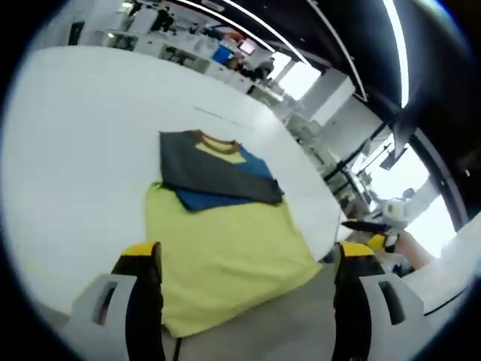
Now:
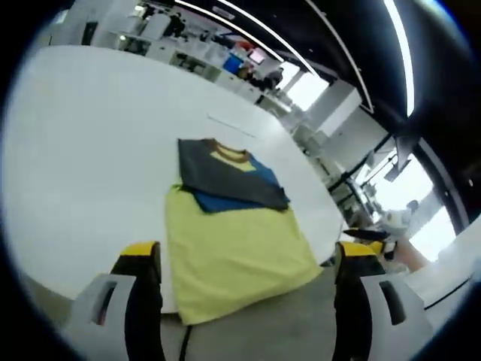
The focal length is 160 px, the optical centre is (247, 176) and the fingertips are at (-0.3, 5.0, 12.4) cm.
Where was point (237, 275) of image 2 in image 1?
[227, 281]
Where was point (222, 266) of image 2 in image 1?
[211, 271]
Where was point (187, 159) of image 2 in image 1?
[169, 153]
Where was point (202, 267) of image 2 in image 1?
[188, 274]
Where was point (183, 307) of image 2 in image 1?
[170, 319]
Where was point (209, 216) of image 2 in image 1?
[193, 215]
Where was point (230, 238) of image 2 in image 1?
[218, 238]
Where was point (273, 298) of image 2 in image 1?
[268, 302]
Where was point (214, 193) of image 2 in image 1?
[199, 189]
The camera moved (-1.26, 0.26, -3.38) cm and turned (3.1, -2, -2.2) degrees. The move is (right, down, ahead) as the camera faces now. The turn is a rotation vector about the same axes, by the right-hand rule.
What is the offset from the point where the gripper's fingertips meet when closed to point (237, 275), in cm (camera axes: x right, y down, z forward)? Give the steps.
Same point in image 1: (227, 281)
Lens distortion: too large to triangulate
Depth by eye ~ 23.1 cm
Right of the camera ~ -1.7 cm
Down from the camera ~ 16.5 cm
From the fingertips = (right, down, depth) - fingertips = (-1.7, 16.5, 23.1) - (-0.3, 5.0, 12.4) = (-1.4, 11.5, 10.7) cm
Between the fingers? no
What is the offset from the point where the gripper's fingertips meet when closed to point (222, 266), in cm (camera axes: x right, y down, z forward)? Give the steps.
Same point in image 1: (211, 271)
Lens distortion: too large to triangulate
Depth by eye ~ 22.9 cm
Right of the camera ~ -3.9 cm
Down from the camera ~ 14.6 cm
From the fingertips = (right, down, depth) - fingertips = (-3.9, 14.6, 22.9) - (-0.3, 5.0, 12.4) = (-3.6, 9.6, 10.5) cm
Between the fingers? no
